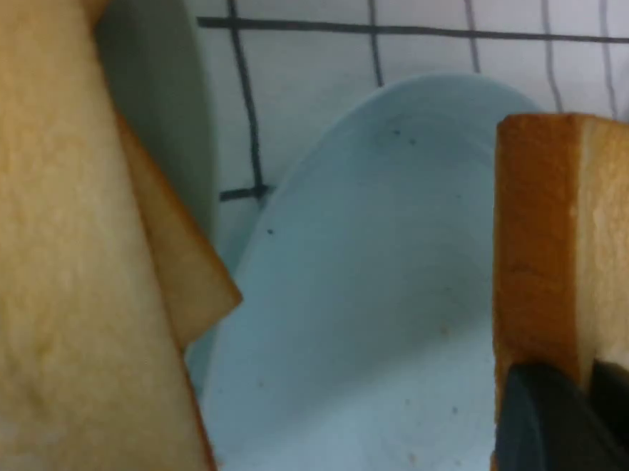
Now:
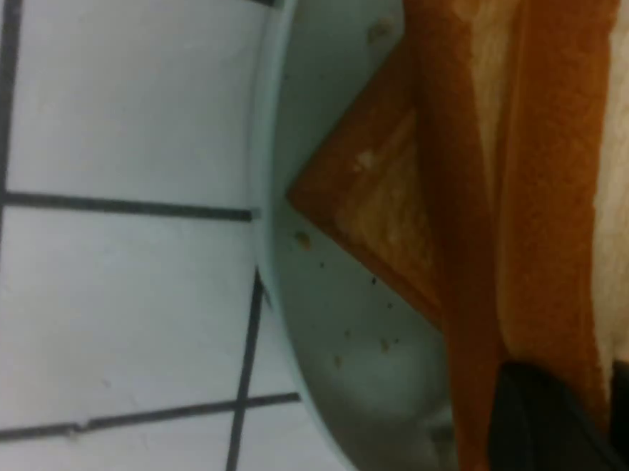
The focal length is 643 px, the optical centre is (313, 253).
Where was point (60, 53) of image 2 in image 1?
out of view
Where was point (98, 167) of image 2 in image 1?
out of view
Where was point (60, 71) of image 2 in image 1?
out of view
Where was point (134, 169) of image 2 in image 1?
out of view
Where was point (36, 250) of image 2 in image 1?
out of view
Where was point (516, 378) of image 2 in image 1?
on the gripper
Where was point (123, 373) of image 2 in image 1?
out of view
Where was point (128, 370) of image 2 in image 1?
out of view
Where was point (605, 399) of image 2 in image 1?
on the gripper
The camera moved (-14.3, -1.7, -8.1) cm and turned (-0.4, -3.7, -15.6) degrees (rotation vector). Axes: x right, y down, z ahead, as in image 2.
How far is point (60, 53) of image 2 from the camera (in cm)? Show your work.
In image 1: out of view, so can't triangulate
Estimated depth ≈ 9.5 cm
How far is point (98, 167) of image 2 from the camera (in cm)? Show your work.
In image 1: out of view, so can't triangulate
Estimated depth ≈ 10.2 cm
